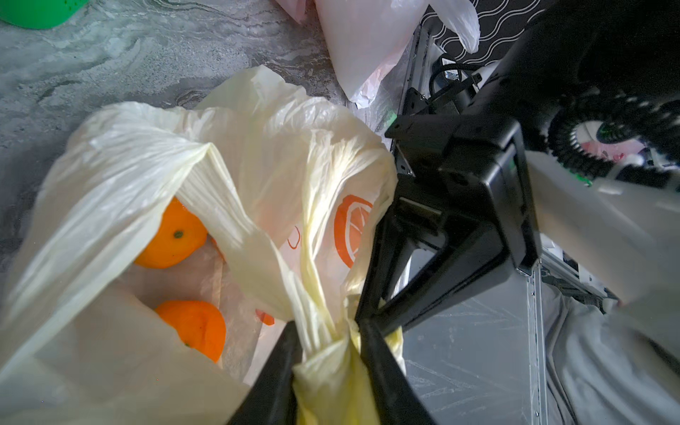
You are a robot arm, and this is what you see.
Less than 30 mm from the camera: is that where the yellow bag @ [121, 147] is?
No.
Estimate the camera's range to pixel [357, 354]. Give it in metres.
The depth is 0.081 m.
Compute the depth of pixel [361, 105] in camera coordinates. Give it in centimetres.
Close to 43.2 cm.
